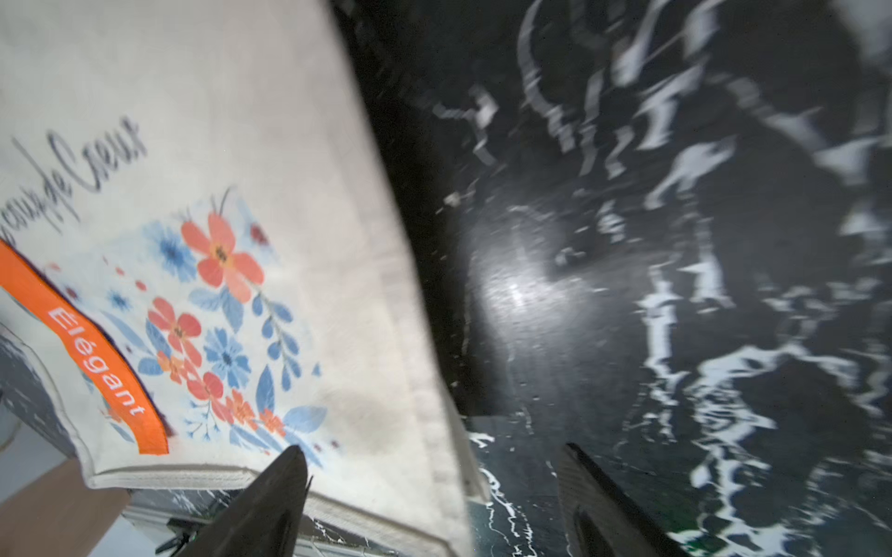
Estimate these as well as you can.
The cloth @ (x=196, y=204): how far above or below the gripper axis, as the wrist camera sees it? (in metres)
0.057 m up
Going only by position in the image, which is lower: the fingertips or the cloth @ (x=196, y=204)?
the fingertips
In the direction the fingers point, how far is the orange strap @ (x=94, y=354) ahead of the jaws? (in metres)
0.113 m
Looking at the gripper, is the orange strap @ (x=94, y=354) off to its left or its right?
left
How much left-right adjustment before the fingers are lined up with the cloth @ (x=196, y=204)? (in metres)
0.101 m to the left
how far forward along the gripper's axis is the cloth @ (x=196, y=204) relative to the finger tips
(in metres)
0.069 m
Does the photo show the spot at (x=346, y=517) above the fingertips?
no
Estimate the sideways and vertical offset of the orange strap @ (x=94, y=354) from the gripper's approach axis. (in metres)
0.244 m to the left / 0.055 m down
